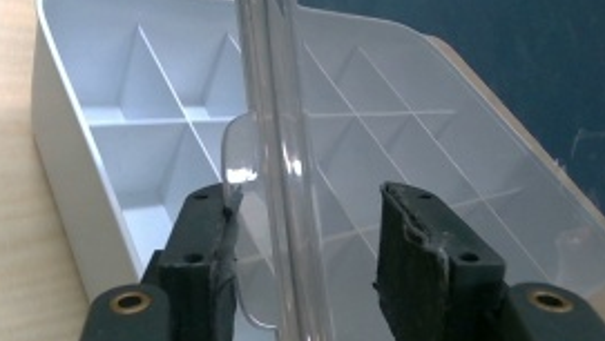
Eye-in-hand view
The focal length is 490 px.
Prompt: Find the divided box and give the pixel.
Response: x=130, y=130

